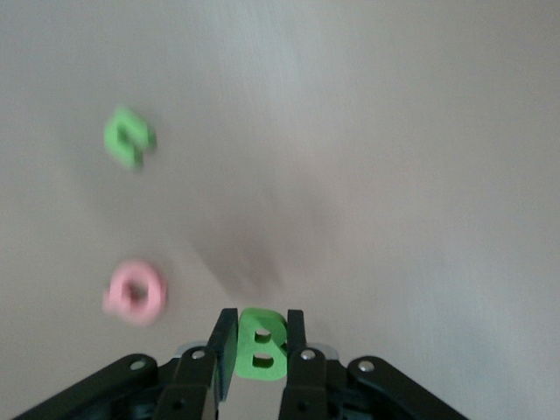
- Is the pink letter at column 136, row 293 at a shallower depth than the spot at pixel column 422, row 50?
- No
- Quick one: depth of the spot at pixel column 196, row 186?
- It's about 0.198 m away.
- What's the spatial distance between the spot at pixel column 422, row 50 and the pink letter at column 136, row 293?
- 0.213 m or so.
- Which is closer to where the photo was taken from, the spot at pixel column 189, row 51 or the spot at pixel column 306, row 352?
- The spot at pixel column 306, row 352.
- distance from camera to the spot at pixel column 340, row 286?
- I'd say 0.194 m.
- Let me know the depth of the spot at pixel column 255, row 178.
- Depth: 0.193 m.
